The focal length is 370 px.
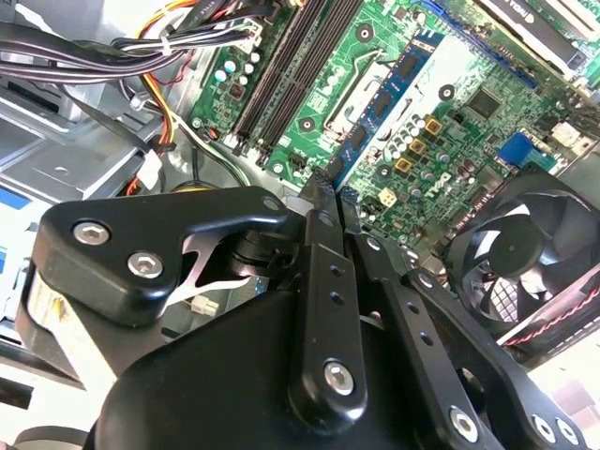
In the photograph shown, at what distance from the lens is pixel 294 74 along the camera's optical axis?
26.3 cm

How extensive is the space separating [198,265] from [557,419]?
9.1 centimetres

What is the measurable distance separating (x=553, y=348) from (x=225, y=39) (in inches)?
9.77

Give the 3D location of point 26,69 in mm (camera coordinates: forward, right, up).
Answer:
(180, -133, 75)

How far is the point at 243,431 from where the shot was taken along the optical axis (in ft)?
0.180

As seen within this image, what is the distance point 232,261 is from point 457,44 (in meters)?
0.237

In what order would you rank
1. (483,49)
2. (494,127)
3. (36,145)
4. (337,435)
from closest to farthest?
(337,435)
(36,145)
(483,49)
(494,127)

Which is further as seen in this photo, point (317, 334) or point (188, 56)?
point (188, 56)

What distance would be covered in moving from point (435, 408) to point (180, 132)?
0.928ft

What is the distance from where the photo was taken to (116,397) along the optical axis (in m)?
0.053

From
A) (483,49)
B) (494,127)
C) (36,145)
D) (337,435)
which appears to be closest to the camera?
(337,435)

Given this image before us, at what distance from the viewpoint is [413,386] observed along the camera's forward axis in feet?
0.235

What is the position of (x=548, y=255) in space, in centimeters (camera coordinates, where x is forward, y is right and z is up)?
(20.8, 14.1, -1.8)

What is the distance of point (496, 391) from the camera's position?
3.45 inches

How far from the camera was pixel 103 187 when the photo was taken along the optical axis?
186 millimetres

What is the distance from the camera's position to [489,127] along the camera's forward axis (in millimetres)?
285

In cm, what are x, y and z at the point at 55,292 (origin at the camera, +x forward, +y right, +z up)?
(7.1, -4.7, -1.3)

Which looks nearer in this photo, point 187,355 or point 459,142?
point 187,355

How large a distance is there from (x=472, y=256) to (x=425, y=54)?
0.539ft

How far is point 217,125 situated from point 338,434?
26.2 centimetres

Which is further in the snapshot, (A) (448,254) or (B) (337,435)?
(A) (448,254)

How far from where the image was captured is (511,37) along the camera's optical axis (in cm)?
18.6

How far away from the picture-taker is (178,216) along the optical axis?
0.296 feet
